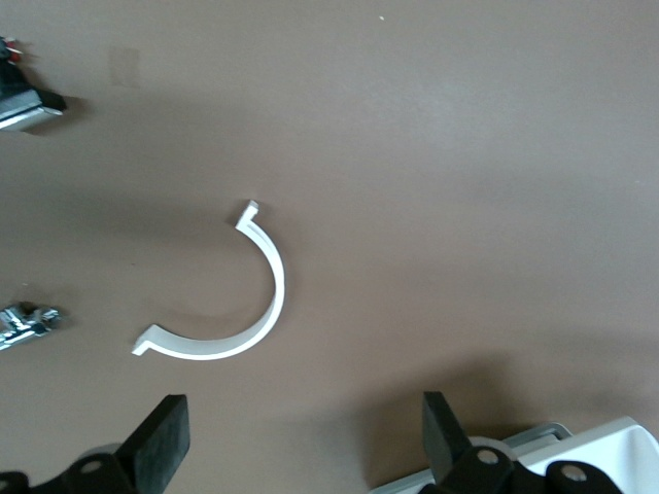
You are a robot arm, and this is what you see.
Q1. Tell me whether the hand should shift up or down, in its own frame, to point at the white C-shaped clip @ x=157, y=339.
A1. down

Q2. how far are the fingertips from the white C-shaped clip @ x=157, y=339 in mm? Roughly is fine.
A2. 289

